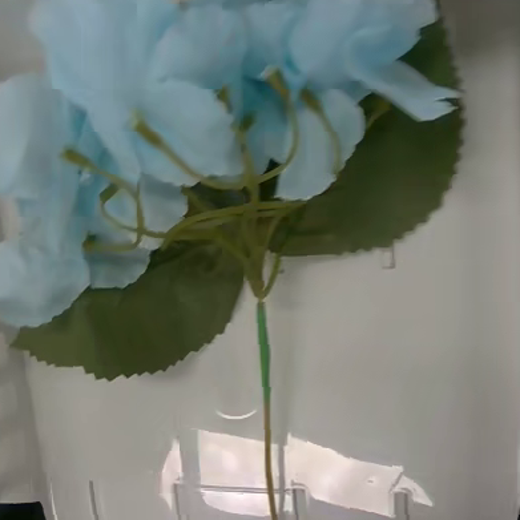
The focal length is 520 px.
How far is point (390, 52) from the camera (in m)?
0.153
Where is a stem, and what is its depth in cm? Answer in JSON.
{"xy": [262, 329], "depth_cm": 23.1}
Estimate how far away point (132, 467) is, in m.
0.259
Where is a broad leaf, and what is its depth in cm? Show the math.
Pixel: (182, 299)
Endpoints: (59, 365), (240, 268)
Size in pixels = sqrt((240 - 59)**2 + (365 - 268)**2) = 205 px
Physical size ~ 8.2 cm
Depth = focal length * physical size / size in pixels = 520 * 8.2 / 205 = 20.8 cm
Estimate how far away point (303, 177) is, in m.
0.166
